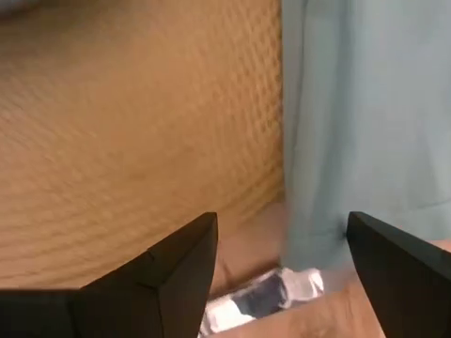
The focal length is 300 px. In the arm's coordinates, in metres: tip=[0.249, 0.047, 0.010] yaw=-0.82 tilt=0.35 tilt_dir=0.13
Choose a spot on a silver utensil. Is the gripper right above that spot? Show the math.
Silver utensil: at (256, 299)
Going straight down, the gripper lands at: (269, 211)
Offset right in the picture ≈ -0.005 m
Offset up in the picture ≈ -0.039 m
Picture right, in the arm's axes = (cos(yaw), sin(yaw)) = (cos(-0.82), sin(-0.82)) = (0.682, -0.731)
Picture up, in the arm's axes = (-sin(yaw), cos(yaw)) = (0.731, 0.682)
Move = offset right × picture right + offset up × picture up = -0.005 × (0.682, -0.731) + (-0.039) × (0.731, 0.682) = (-0.032, -0.023) m
Goal = tip + move = (0.249, 0.047) + (-0.032, -0.023) = (0.217, 0.024) m
Distance to move = √((-0.032)² + (-0.023)²) = 0.039 m
Lined up (within 0.02 m)? 0.039 ≥ 0.02, so no
